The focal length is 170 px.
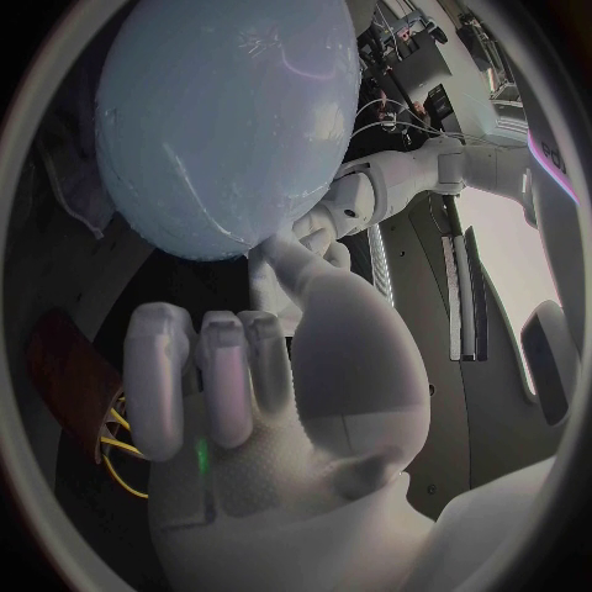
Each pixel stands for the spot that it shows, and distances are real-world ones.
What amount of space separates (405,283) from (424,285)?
0.236 m

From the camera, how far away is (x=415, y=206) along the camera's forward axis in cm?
184.7

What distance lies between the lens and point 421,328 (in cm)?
127.0

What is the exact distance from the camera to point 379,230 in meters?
2.250

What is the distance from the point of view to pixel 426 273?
142.1 cm

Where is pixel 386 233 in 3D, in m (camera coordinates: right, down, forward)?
(1.373, -0.711, 2.116)

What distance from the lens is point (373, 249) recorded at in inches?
86.57

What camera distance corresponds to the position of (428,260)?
144.3cm

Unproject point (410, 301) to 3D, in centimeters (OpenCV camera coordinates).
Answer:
(122.7, 5.2, 146.8)

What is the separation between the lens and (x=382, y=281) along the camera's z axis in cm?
184.6

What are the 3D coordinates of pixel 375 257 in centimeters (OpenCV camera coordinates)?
(115.4, -41.9, 209.8)

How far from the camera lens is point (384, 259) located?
1970 mm

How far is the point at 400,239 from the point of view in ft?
6.146
